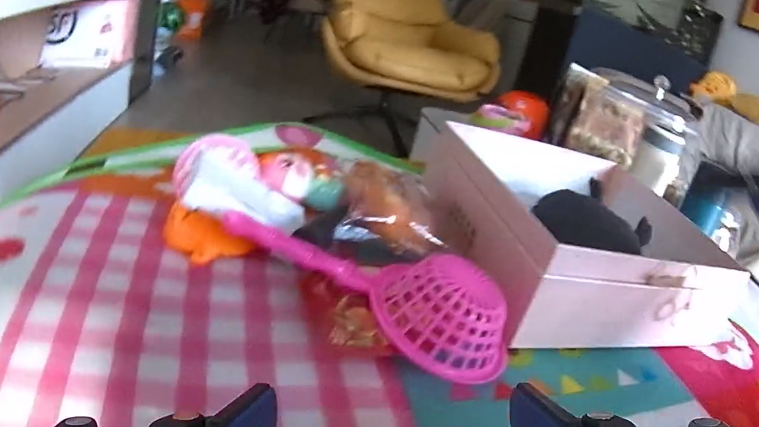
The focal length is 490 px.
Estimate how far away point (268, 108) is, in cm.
224.8
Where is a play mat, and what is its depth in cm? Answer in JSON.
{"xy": [127, 285], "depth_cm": 22.5}
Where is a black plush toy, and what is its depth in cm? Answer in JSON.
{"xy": [585, 223], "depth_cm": 29.1}
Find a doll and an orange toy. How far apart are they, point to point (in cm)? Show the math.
Doll: at (293, 180), depth ≈ 31.7 cm
Orange toy: at (200, 239), depth ≈ 26.1 cm
Offset across the image ≈ 5.9 cm
Depth offset = 31.7 - 26.1 = 5.6 cm
Distance = √(offset across the image² + depth offset²) = √(5.9² + 5.6²) = 8.1 cm
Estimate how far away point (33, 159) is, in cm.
104.7
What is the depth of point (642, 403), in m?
0.252
